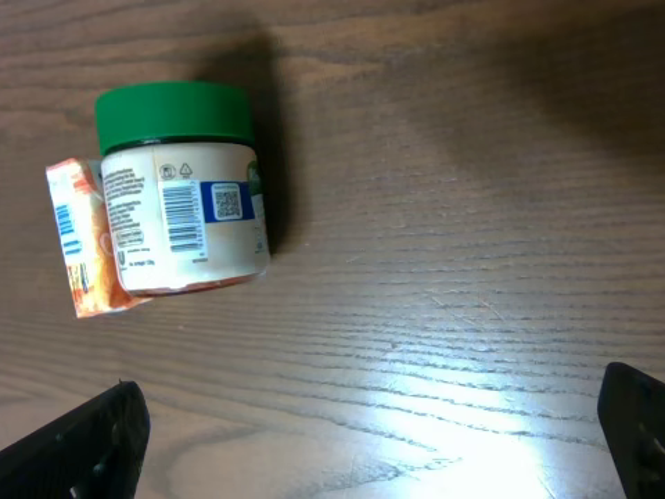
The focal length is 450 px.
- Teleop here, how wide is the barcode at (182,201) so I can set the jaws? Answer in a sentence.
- In reality, the barcode at (182,201) is 13 millimetres wide.
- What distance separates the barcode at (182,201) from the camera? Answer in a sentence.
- The camera is separated from the barcode at (182,201) by 179 millimetres.
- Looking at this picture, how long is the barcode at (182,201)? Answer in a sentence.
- In the real world, the longest dimension of the barcode at (182,201) is about 26 millimetres.
